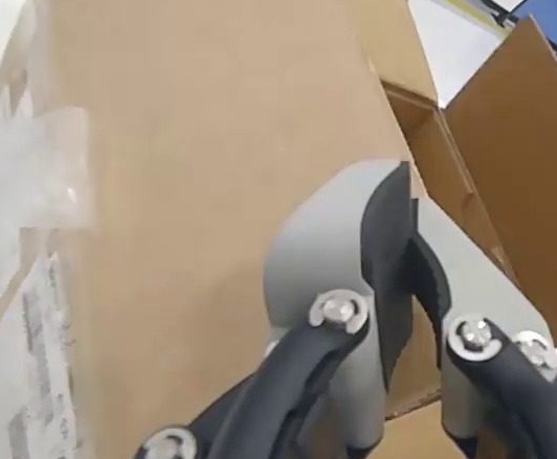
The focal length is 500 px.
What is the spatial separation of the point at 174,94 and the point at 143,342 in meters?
0.09

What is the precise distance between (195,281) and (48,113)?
0.10 metres

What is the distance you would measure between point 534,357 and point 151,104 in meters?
0.17

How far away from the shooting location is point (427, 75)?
430mm

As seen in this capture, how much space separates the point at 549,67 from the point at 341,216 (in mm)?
330

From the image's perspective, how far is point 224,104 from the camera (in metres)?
0.18

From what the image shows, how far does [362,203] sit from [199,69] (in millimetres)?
116

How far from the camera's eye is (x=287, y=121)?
0.17 m

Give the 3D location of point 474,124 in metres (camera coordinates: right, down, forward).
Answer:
(0.163, -0.089, 0.398)

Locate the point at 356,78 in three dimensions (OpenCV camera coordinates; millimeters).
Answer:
(25, -49, 160)

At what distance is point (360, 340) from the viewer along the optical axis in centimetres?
8.8

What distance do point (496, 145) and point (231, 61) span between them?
27.3 centimetres

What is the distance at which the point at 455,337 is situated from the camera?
0.08m

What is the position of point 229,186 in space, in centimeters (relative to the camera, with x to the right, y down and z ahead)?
(-1.6, -1.4, 17.2)

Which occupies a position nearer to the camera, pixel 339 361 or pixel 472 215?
pixel 339 361

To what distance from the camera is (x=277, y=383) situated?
8.3 centimetres

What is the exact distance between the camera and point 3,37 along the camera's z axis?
41.4cm

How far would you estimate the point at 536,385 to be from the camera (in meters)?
0.07

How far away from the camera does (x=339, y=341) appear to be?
0.09 metres
